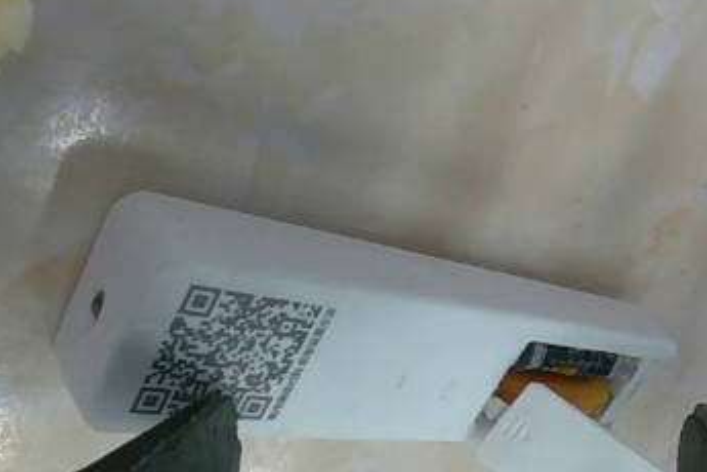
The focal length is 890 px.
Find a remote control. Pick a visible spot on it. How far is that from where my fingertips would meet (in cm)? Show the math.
Where the fingertips would meet: pixel (448, 425), depth ≈ 14.9 cm
Remote control: pixel (365, 347), depth ≈ 16.1 cm
Forward = object depth − fingertip depth = 16.1 − 14.9 = 1.2 cm
Right of the fingertips ≈ -1.5 cm
Down from the fingertips ≈ -1.2 cm
Straight-line distance = √(forward² + right² + down²) = √(1.2² + (-1.5)² + (-1.2)²) = 2.3 cm
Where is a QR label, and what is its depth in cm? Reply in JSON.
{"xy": [242, 347], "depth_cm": 14.4}
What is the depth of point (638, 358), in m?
0.226
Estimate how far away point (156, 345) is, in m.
0.135
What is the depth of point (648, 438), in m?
0.310
